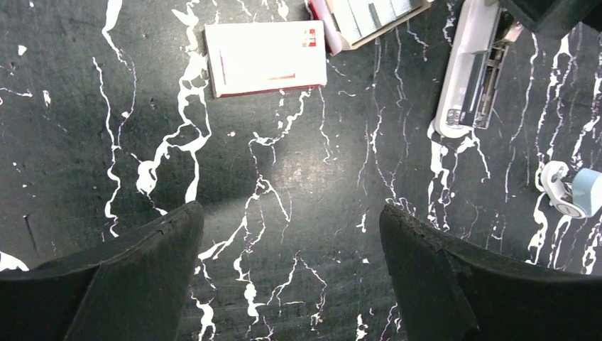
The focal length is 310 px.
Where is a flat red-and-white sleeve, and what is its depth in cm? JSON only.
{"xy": [266, 57], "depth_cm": 17.5}
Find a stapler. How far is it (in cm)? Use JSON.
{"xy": [468, 71], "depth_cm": 22.1}
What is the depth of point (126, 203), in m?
0.18
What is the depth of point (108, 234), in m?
0.18
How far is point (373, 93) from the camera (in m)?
0.22
